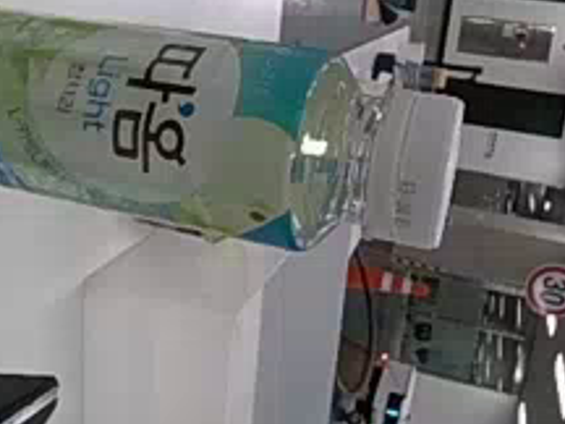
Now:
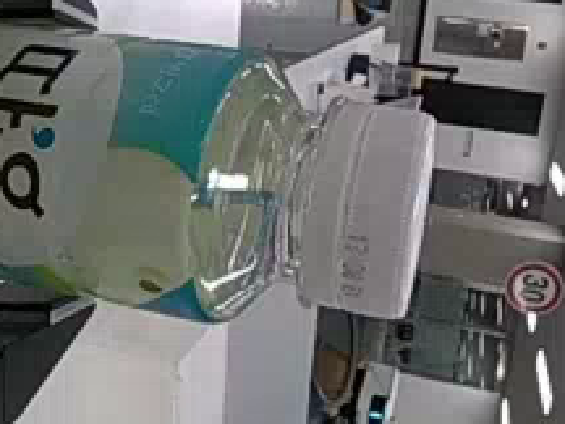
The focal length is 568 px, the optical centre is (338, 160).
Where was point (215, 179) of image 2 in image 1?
[306, 142]
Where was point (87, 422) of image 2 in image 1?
[155, 365]
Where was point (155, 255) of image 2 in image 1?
[266, 193]
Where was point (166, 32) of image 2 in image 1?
[219, 31]
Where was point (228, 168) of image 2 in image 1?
[315, 135]
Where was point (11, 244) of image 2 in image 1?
[158, 185]
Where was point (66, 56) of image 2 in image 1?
[197, 52]
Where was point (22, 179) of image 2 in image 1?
[171, 138]
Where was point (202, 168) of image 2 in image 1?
[300, 133]
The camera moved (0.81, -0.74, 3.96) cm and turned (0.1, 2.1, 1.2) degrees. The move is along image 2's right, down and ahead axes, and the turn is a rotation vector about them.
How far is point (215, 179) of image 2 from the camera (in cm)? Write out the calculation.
In image 1: (306, 142)
Lens distortion: small
Corrected for the turn = (306, 142) rotated by (-0.1, -2.1, -1.2) degrees = (285, 144)
Parallax in x = 285 − 215 = 70 px
Pixels from centre = 285 − 338 = -53 px
Depth = (focal length × move right − pixels from centre × move ahead) / parallax = (568 × 0.81 − (-53) × 3.96) / 70 = (460.08 − (-209.88)) / 70 = 669.96 / 70 = 9.6 cm
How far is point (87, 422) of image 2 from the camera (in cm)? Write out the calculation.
In image 1: (155, 365)
Lens distortion: small
Corrected for the turn = (155, 365) rotated by (-0.1, -2.1, -1.2) degrees = (136, 373)
Parallax in x = 136 − 87 = 49 px
Pixels from centre = 136 − 338 = -202 px
Depth = (focal length × move right − pixels from centre × move ahead) / parallax = (568 × 0.81 − (-202) × 3.96) / 49 = (460.08 − (-799.92)) / 49 = 1260 / 49 = 25.7 cm
